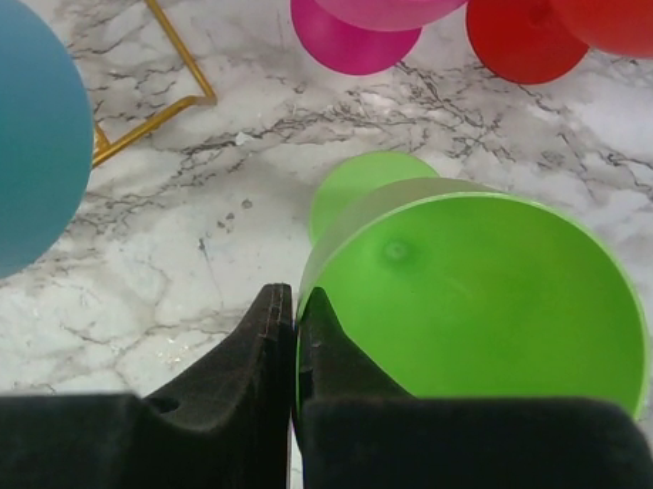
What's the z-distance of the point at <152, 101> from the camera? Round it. roughly 31 cm
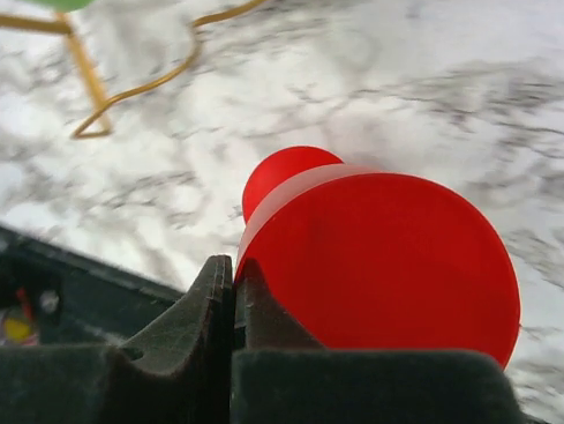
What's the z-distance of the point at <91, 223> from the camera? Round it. roughly 48 cm
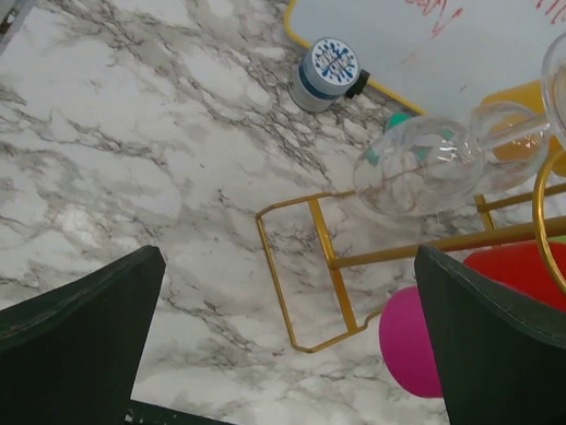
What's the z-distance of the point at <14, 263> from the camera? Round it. roughly 40 cm
